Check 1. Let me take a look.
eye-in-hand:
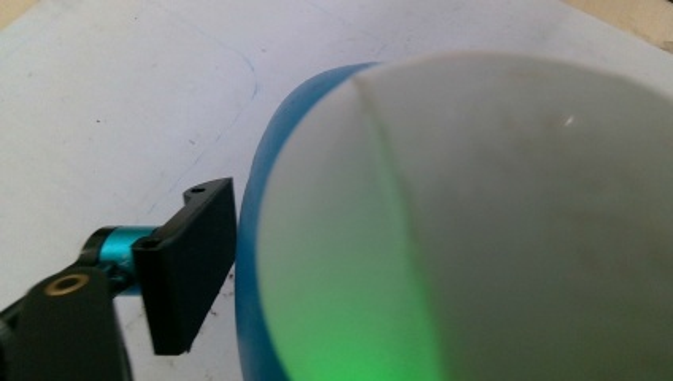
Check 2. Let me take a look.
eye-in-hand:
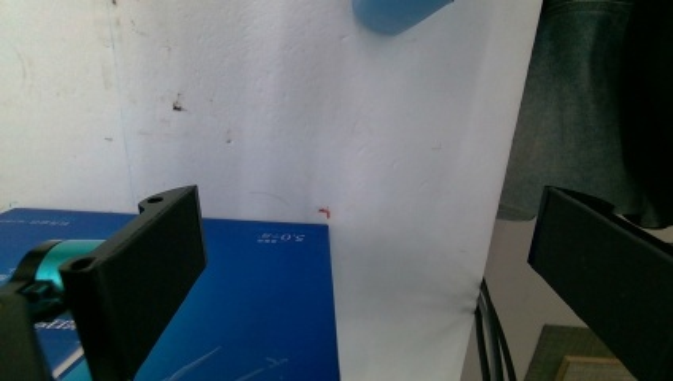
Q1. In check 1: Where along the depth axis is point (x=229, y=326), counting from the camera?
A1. 0.198 meters

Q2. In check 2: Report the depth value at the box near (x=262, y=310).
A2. 0.173 meters

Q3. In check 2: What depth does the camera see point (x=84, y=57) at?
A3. 0.235 meters

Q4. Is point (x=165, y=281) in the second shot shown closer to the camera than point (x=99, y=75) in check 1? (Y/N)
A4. Y

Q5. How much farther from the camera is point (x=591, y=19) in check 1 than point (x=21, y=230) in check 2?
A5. 0.037 meters

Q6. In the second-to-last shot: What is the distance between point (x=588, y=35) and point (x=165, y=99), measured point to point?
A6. 0.320 meters

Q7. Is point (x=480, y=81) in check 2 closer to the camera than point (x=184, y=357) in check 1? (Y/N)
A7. N

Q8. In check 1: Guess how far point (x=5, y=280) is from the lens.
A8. 0.205 meters

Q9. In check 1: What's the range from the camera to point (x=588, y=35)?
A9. 0.261 meters

